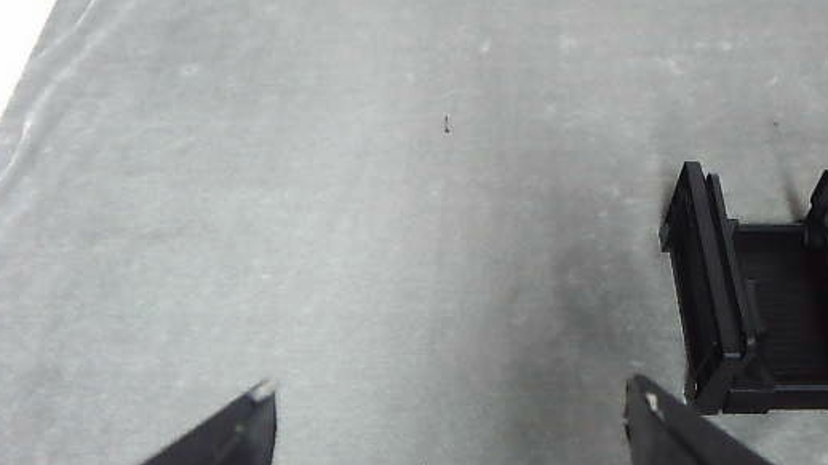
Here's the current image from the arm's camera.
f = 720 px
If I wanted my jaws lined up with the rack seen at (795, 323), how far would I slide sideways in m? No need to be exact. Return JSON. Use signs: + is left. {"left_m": -0.20}
